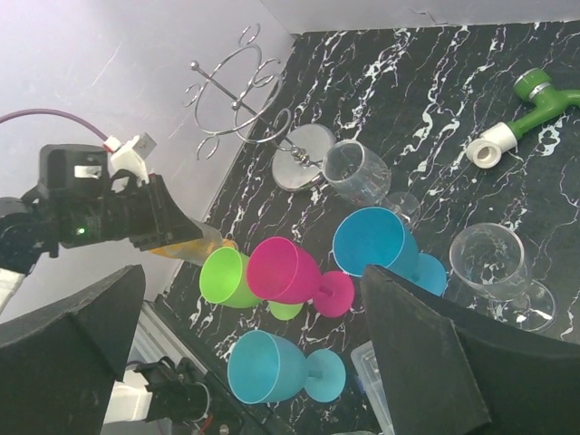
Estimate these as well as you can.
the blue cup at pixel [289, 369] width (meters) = 0.068
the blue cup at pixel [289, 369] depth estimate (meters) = 0.464
